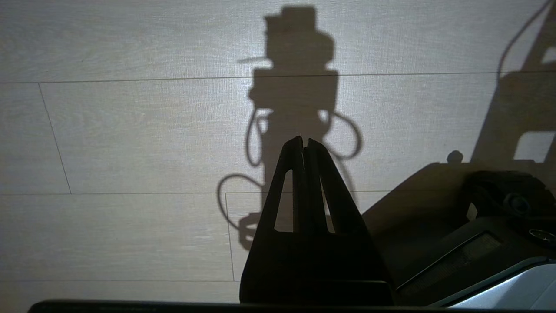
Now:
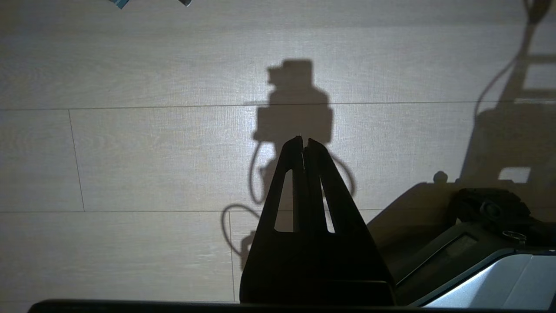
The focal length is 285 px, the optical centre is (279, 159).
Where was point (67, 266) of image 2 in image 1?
[61, 248]
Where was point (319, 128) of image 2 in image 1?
[323, 102]
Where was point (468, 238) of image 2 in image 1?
[489, 238]
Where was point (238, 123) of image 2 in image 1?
[232, 98]
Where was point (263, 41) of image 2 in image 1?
out of view
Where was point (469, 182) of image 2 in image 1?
[486, 163]
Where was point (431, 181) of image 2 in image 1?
[444, 161]
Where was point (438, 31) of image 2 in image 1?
out of view
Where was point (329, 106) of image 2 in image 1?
[335, 77]
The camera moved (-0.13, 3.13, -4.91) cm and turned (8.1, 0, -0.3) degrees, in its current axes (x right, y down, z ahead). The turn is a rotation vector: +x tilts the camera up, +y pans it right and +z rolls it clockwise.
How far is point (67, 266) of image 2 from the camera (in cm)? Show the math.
Match in image 1: (61, 248)
Lens distortion: small
With the camera's turn undone = (61, 248) rotated by (-8.1, 0, 0.3) degrees = (48, 293)
Parallax in y = 293 − 266 = 27 px
Pixels from centre = 293 − 159 = 134 px
Depth = (focal length × move down − pixels from centre × move ahead) / parallax = (285 × 3.13 − 134 × (-4.91)) / 27 = (892.05 − (-657.94)) / 27 = 1549.99 / 27 = 57.4 cm
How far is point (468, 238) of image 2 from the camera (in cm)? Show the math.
Match in image 1: (489, 238)
Lens distortion: small
With the camera's turn undone = (489, 238) rotated by (-8.1, 0, 0.3) degrees = (499, 285)
Parallax in y = 285 − 238 = 47 px
Pixels from centre = 285 − 159 = 126 px
Depth = (focal length × move down − pixels from centre × move ahead) / parallax = (285 × 3.13 − 126 × (-4.91)) / 47 = (892.05 − (-618.66)) / 47 = 1510.71 / 47 = 32.1 cm
